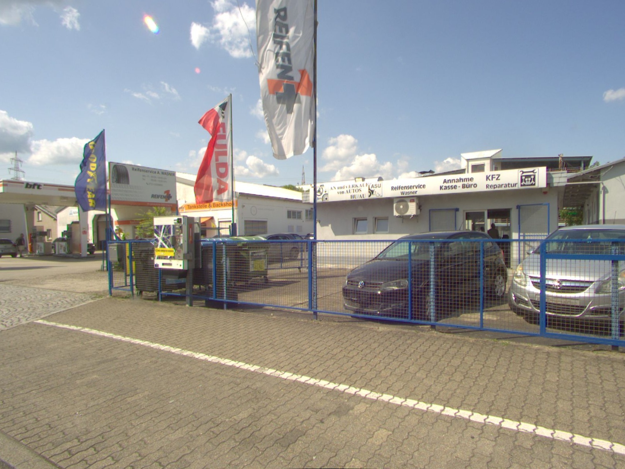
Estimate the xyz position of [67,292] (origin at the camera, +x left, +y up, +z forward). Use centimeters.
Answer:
(638, -146, 1026)

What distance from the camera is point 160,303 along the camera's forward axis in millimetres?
8360

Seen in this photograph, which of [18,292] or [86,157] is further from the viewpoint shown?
[86,157]

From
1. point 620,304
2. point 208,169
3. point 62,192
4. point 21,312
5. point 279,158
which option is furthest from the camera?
point 62,192

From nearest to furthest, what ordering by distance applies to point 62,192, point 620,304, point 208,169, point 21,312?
1. point 620,304
2. point 21,312
3. point 208,169
4. point 62,192

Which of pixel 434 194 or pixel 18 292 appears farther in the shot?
pixel 434 194

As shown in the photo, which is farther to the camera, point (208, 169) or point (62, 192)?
point (62, 192)

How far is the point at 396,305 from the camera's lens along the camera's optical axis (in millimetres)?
6091

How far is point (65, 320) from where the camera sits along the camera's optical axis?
22.9 feet

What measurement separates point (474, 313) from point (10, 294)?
36.7 feet

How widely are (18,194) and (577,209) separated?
6649 cm

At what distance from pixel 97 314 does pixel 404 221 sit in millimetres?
11109

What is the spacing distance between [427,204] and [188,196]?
2432cm

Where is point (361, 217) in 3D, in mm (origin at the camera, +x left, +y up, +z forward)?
(-2103, 698, 16173)

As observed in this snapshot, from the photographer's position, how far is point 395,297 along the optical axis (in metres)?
5.84

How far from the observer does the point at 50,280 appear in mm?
13457

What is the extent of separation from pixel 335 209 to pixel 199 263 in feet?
31.7

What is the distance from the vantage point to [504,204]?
13109 millimetres

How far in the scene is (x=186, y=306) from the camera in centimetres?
799

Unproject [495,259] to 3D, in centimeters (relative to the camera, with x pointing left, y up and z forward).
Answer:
(-231, -30, 473)

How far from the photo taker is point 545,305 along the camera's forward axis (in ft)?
17.3

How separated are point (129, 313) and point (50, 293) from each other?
4417mm

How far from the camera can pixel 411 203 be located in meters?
14.4
